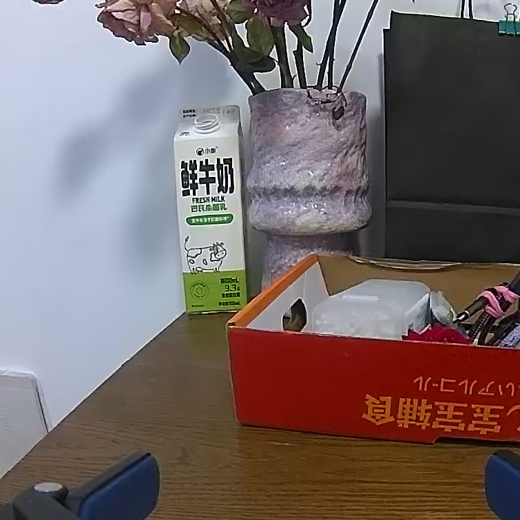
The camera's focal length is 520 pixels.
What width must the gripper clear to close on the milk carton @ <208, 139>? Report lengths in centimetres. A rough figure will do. It's about 7 centimetres across.
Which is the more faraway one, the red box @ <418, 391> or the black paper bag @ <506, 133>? Farther: the black paper bag
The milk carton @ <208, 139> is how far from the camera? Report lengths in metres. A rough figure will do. Approximately 0.52 metres.
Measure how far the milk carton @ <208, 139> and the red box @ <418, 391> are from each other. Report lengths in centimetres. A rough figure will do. About 37 centimetres, straight-line.
